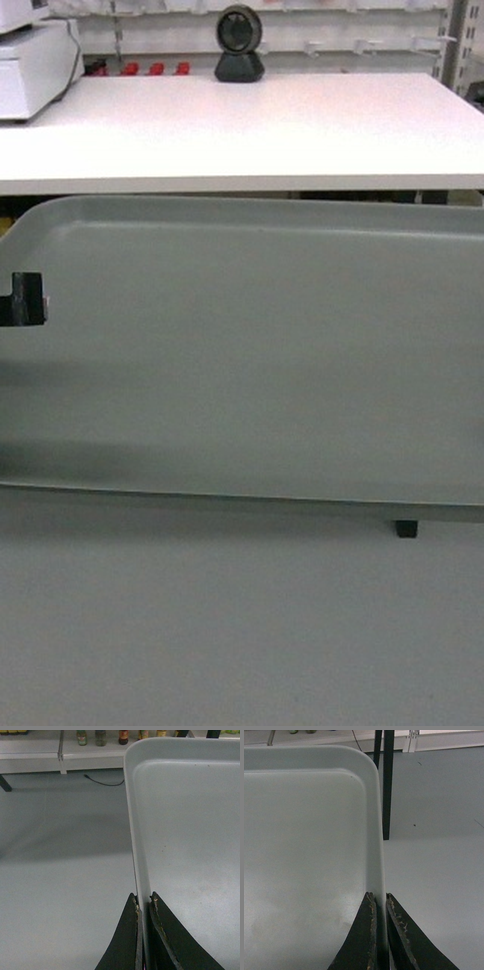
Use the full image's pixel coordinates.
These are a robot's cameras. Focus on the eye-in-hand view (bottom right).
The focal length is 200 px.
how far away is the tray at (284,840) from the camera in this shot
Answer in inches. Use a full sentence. From the lens, the tray at (284,840) is about 4.9 in away.
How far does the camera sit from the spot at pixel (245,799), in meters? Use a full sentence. The range from the camera to the spot at pixel (245,799) is 0.140 m.
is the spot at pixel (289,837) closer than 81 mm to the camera No.
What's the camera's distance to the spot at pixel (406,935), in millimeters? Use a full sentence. Relative to the camera, the spot at pixel (406,935) sits at a depth of 68 mm.
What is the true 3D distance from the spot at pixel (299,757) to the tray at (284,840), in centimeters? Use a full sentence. A straight line from the spot at pixel (299,757) to the tray at (284,840) would be 6.6 cm long.
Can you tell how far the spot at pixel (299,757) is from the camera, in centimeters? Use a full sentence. The spot at pixel (299,757) has a depth from the camera of 14.7 cm.
